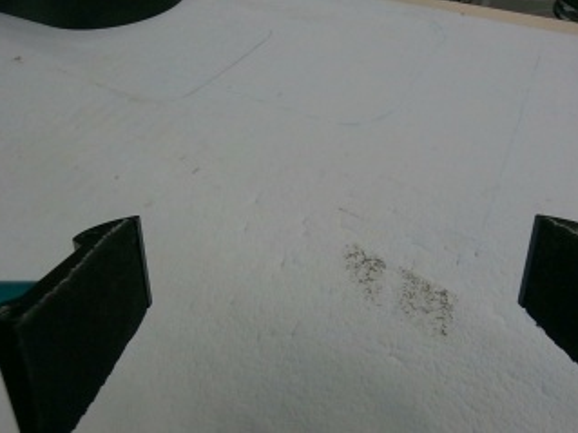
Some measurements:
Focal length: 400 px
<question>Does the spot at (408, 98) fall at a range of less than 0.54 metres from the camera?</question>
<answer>Yes.</answer>
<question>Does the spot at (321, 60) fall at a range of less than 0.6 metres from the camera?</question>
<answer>Yes.</answer>
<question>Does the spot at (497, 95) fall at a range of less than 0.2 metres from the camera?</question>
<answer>No.</answer>
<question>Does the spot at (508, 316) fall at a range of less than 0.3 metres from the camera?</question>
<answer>Yes.</answer>
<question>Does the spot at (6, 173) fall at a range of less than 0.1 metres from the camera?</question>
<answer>No.</answer>
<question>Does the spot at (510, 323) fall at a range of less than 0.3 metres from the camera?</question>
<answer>Yes.</answer>
